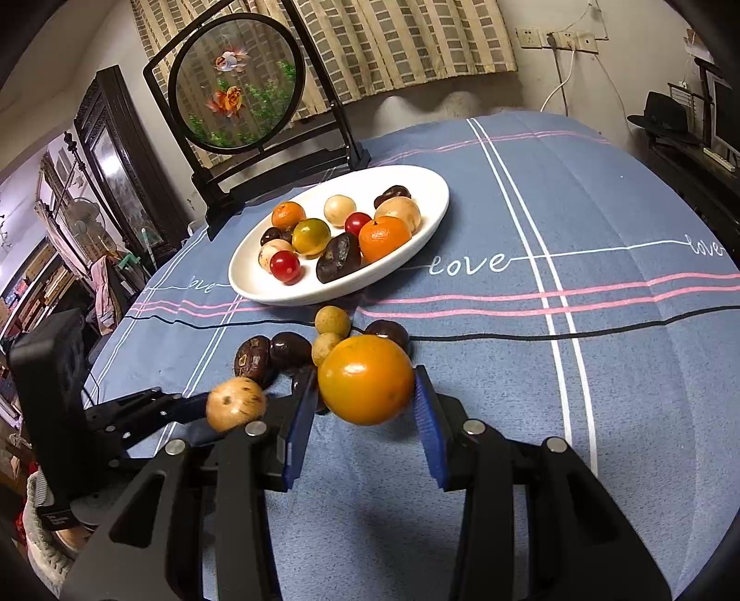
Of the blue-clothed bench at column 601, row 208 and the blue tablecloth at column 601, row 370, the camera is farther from the blue-clothed bench.
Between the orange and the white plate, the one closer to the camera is the orange.
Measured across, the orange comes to 1.4 inches.
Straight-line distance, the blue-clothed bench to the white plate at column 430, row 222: 6.8 inches.
